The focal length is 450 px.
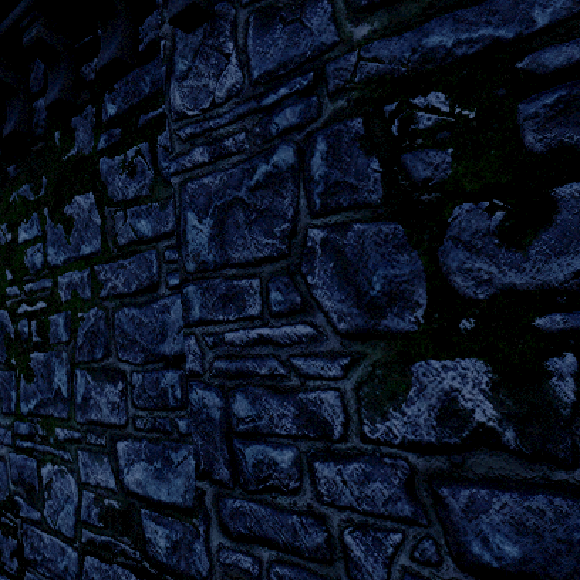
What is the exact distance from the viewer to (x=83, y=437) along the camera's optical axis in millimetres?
4738

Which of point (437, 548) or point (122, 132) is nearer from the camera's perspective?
point (437, 548)

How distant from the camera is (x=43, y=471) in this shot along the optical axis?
526 centimetres

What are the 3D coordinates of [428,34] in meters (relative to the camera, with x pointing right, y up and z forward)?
(0.77, 1.42, 2.54)

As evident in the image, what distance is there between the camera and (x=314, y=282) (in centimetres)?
301

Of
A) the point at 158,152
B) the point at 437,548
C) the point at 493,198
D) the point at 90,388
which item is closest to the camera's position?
the point at 493,198

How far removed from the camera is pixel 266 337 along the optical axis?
3.26 metres

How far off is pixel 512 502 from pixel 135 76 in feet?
14.2

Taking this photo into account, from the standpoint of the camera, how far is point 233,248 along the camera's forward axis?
3437 millimetres

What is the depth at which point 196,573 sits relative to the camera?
3726 millimetres

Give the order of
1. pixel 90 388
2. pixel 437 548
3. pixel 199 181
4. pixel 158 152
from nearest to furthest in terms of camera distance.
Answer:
pixel 437 548 < pixel 199 181 < pixel 158 152 < pixel 90 388

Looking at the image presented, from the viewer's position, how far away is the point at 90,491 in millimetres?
4672

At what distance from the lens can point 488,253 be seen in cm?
237

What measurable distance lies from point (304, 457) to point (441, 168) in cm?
202

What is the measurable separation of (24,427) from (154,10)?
4855 mm

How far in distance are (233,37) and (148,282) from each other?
6.90 feet

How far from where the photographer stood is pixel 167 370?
12.9 feet

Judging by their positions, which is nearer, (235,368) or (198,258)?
(235,368)

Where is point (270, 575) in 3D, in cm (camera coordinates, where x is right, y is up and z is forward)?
(-14, -205, 326)

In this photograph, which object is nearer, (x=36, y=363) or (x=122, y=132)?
(x=122, y=132)

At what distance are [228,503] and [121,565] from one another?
5.72 ft

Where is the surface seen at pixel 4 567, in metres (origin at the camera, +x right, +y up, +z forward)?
(-3.74, -3.65, 5.92)

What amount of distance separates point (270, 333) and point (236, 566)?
1.84m
